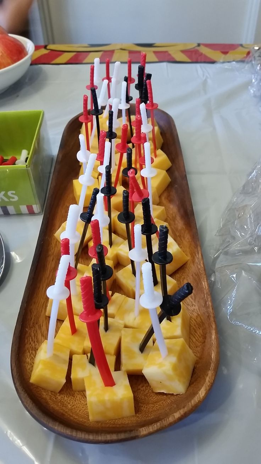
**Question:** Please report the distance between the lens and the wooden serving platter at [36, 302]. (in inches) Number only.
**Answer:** 18.7

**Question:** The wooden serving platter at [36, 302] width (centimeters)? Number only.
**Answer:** 17.2

